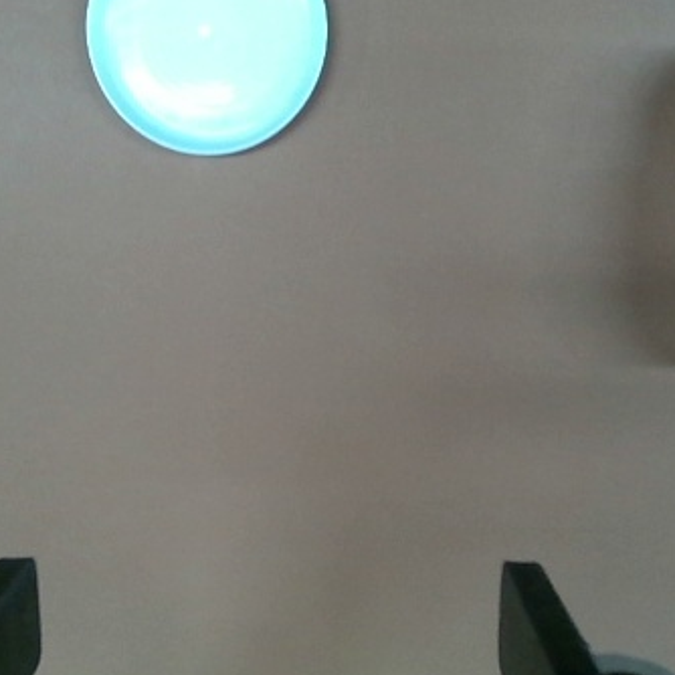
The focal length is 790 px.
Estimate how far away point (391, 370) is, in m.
0.663
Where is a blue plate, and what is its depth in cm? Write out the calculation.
Location: (205, 9)
Edge pixels: (87, 28), (326, 28)
Size in the image = 326 - 87 = 239 px
Physical size: about 18.4 cm
Depth = focal length * physical size / size in the image = 790 * 18.4 / 239 = 60.8 cm
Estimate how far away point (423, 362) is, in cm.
66.2
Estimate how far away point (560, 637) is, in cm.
12.1
